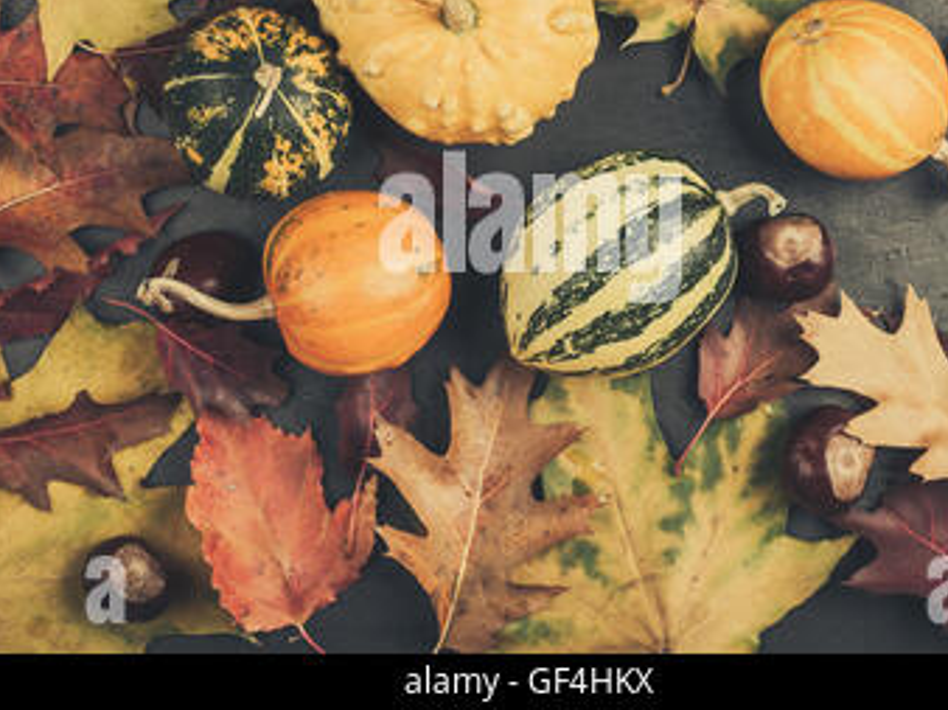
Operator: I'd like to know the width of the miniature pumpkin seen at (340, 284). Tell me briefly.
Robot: 5.5 cm, roughly.
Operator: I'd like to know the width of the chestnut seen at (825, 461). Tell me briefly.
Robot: 2.8 cm, roughly.
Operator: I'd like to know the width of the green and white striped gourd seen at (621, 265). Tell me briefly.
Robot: 6.2 cm, roughly.
